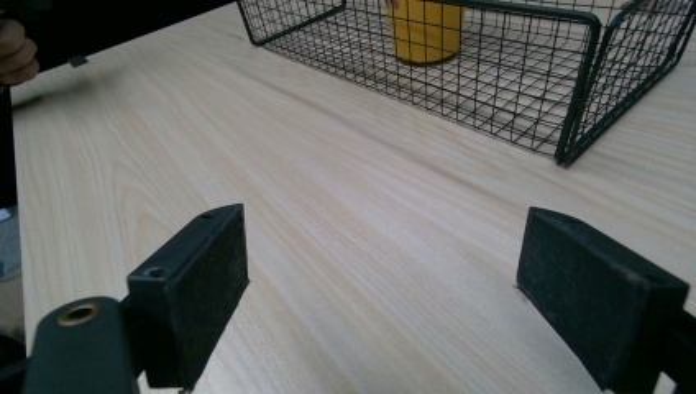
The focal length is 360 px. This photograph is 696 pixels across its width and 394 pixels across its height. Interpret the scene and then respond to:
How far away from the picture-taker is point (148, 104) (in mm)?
357

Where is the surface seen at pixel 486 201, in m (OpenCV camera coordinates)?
(0.074, 0.002, 0.189)

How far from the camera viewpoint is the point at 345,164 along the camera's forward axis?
231mm

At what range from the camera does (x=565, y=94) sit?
0.246 m

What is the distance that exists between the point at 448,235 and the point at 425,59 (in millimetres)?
187

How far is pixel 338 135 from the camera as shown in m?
0.257

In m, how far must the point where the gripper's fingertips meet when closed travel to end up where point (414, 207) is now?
0.086

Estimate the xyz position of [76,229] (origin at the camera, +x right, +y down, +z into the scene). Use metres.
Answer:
(-0.176, 0.021, 0.230)

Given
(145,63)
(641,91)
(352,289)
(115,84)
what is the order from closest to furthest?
(352,289) → (641,91) → (115,84) → (145,63)

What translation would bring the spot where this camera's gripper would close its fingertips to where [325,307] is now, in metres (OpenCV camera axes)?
(-0.019, 0.043, 0.048)

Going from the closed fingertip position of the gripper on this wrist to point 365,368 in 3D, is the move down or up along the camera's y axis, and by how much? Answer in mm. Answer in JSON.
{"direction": "down", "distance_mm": 60}

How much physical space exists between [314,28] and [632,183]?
1.227ft

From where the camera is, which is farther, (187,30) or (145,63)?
(187,30)

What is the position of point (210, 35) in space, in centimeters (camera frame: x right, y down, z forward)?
(-19.0, -22.5, 49.5)

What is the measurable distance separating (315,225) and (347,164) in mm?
53

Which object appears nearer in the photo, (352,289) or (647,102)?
(352,289)

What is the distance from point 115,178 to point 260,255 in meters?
0.158

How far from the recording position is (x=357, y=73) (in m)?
0.326

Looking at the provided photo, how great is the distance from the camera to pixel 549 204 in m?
0.180

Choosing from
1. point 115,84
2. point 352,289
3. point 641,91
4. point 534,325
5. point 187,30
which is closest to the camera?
point 534,325

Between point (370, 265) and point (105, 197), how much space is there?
201 mm

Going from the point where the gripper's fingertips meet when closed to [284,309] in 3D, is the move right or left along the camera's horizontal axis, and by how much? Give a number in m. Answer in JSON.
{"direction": "left", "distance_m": 0.037}

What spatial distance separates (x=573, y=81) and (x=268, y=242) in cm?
24.1

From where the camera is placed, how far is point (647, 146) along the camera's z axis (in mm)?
197

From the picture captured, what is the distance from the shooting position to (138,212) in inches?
9.17

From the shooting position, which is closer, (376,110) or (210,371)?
(210,371)

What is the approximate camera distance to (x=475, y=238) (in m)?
0.173
